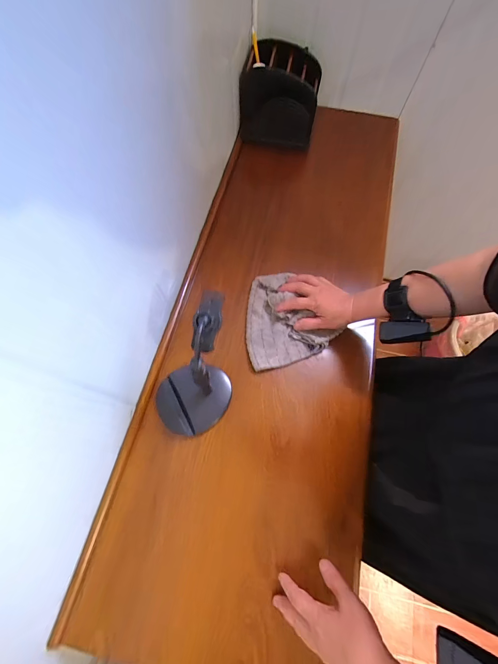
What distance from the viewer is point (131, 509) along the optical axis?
45.3 centimetres

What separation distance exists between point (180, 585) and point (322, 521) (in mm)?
225

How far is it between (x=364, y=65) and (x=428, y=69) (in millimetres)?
224

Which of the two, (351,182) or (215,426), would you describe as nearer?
(215,426)

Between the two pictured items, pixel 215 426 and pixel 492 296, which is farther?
pixel 215 426

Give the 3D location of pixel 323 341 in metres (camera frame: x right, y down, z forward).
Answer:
(0.137, 0.018, 0.536)

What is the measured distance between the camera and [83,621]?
1.283 ft

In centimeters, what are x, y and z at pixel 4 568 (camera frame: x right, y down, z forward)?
(-71.2, 69.1, 84.7)

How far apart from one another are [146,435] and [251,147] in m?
0.69

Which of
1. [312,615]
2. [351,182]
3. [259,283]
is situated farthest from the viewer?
[351,182]

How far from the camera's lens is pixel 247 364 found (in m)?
0.54

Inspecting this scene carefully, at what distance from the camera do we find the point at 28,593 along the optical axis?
764 millimetres

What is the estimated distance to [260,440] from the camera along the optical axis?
494mm

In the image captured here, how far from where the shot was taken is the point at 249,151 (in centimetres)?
71.4

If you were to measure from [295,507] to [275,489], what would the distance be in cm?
3.9

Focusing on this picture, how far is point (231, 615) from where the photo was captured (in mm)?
401

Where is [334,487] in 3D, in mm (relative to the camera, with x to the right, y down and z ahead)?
(136, 247, 461)

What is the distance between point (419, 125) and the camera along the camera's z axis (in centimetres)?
77.9

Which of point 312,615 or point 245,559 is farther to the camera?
point 245,559

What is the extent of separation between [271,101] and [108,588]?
0.91 metres

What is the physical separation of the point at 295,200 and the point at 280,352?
55.6cm

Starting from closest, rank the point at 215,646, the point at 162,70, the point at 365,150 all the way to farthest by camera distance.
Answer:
1. the point at 215,646
2. the point at 162,70
3. the point at 365,150

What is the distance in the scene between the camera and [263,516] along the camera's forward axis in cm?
45.4
